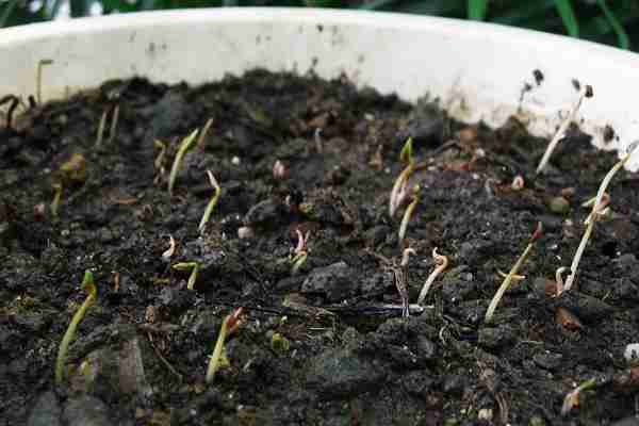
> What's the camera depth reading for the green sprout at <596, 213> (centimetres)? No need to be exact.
Around 30 centimeters.
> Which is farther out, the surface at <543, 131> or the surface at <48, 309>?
My answer is the surface at <543, 131>.
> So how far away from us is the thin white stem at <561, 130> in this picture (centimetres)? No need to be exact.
The camera is 34 centimeters from the thin white stem at <561, 130>.
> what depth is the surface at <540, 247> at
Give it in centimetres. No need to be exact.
32 centimeters.
